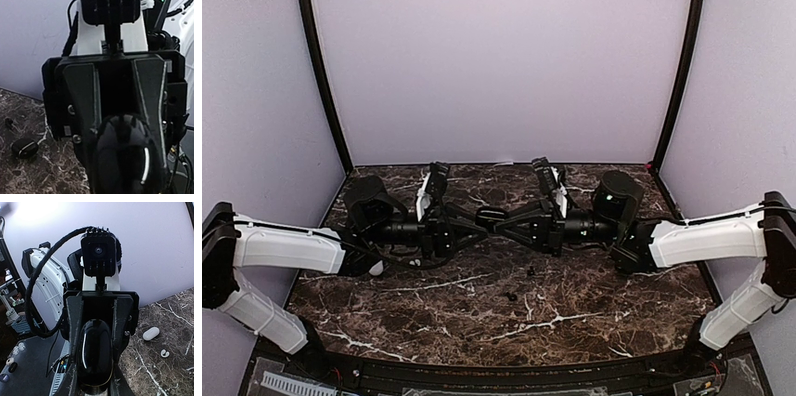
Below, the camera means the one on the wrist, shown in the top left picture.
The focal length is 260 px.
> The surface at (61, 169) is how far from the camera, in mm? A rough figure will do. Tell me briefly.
Its depth is about 491 millimeters.
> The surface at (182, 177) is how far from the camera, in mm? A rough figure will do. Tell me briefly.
Its depth is about 558 millimeters.
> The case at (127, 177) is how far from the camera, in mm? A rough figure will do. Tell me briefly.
Its depth is about 70 millimeters.
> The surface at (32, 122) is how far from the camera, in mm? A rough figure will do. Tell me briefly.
Its depth is about 602 millimeters.
